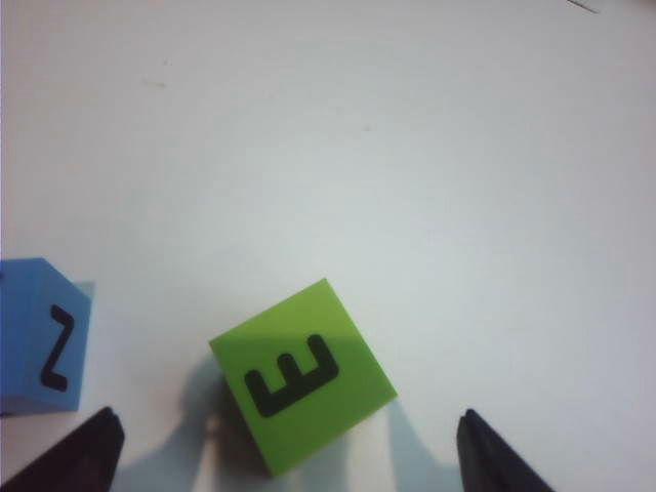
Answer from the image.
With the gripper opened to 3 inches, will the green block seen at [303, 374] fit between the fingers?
yes
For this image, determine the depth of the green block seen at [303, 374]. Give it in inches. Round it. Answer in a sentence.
The camera is 7 inches from the green block seen at [303, 374].
